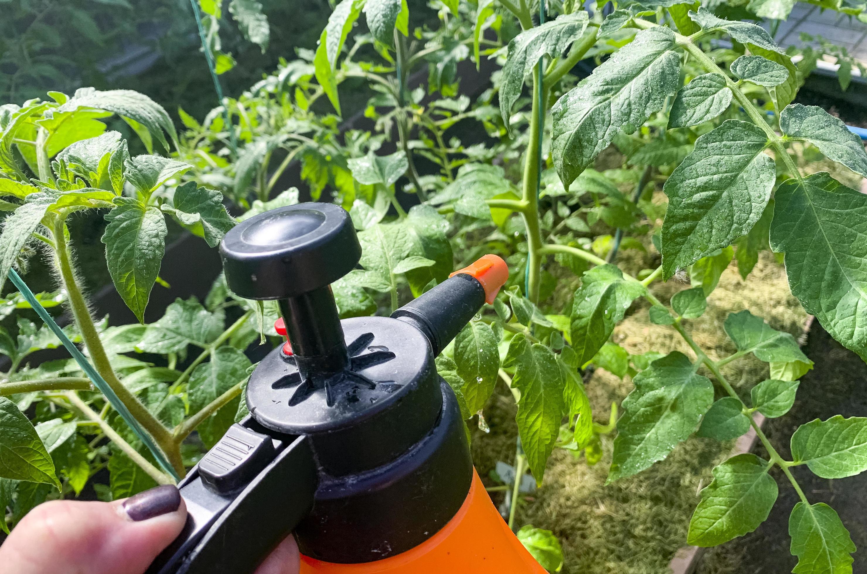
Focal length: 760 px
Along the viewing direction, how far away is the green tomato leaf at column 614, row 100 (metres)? 0.318 metres
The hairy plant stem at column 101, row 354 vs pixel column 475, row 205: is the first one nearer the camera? yes
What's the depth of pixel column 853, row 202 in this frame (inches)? 11.7 inches
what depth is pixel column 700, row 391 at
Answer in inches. 16.4 inches
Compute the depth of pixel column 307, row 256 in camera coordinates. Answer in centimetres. 22.7 centimetres
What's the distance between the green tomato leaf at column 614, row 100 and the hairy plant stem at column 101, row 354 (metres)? 0.273 metres
